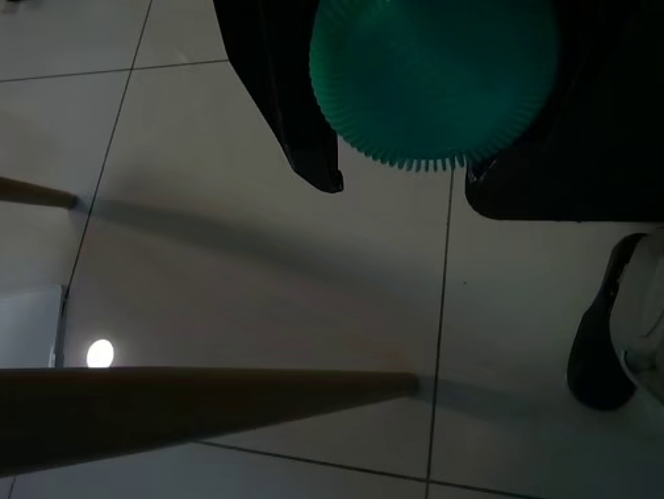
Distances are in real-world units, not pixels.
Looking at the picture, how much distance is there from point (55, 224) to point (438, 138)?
38.08 inches

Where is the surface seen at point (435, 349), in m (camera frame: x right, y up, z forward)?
(0.124, -0.119, 0.618)

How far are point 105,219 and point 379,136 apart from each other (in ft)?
2.910

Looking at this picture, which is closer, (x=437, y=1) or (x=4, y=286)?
(x=437, y=1)

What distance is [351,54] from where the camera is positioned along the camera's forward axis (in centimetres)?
6.8

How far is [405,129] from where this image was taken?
0.073 m

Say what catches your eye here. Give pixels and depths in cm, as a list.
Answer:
- ribbed green cap [434, 34]: 6.6 cm

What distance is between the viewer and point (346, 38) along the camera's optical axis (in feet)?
0.221

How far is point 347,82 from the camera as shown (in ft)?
0.232

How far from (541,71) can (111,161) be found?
0.945 meters

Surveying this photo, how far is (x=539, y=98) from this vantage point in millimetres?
70

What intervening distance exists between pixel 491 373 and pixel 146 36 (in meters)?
0.852

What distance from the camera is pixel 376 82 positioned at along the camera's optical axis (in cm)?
7.0

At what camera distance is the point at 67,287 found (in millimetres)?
857

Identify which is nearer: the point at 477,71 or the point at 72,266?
the point at 477,71

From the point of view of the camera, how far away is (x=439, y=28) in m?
0.065

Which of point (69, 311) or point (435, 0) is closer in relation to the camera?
point (435, 0)

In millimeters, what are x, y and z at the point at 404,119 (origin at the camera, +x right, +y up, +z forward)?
(10, 18, 72)
